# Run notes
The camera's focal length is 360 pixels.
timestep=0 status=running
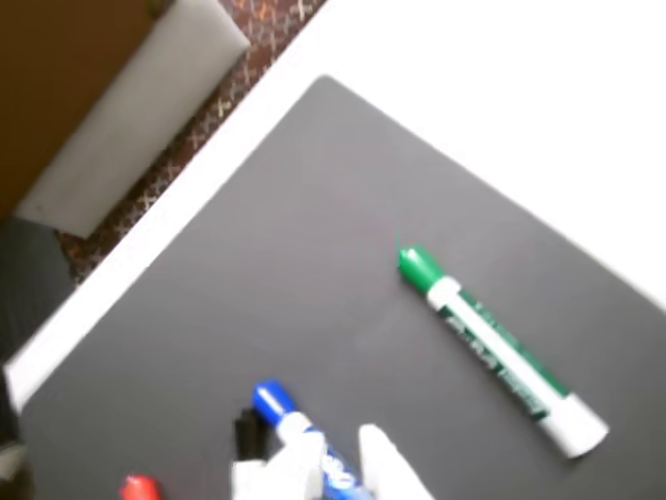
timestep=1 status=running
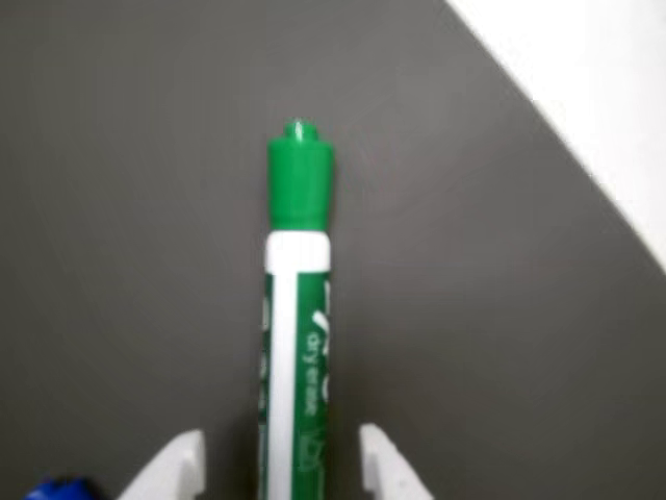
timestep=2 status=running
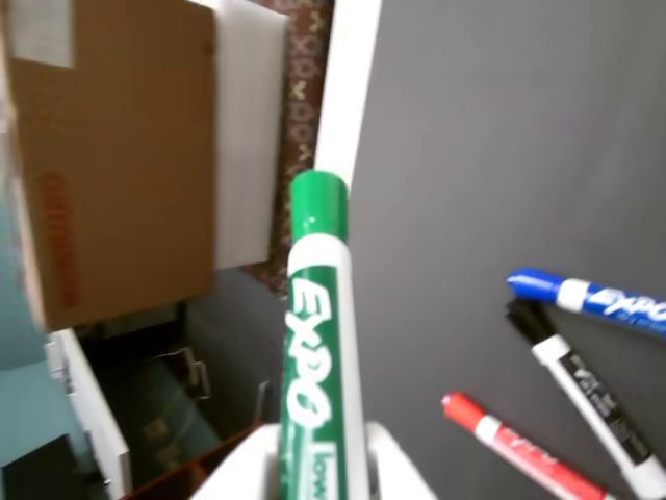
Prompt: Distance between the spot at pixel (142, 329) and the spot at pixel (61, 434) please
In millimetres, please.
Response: 751

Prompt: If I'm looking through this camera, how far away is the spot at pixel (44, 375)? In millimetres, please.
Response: 2431

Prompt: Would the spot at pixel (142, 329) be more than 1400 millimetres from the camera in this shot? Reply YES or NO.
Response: YES

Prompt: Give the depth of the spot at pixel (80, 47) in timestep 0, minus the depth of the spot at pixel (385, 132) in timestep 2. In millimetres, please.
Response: 160

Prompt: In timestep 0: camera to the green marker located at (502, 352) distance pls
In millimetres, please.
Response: 178

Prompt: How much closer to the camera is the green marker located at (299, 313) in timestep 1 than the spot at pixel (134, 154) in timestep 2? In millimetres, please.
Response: 374

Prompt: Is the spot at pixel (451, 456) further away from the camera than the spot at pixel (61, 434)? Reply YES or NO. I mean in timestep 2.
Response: NO

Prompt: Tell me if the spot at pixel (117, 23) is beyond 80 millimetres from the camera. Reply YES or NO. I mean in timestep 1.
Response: YES

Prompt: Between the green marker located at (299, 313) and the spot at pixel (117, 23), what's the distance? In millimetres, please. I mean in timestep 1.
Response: 118

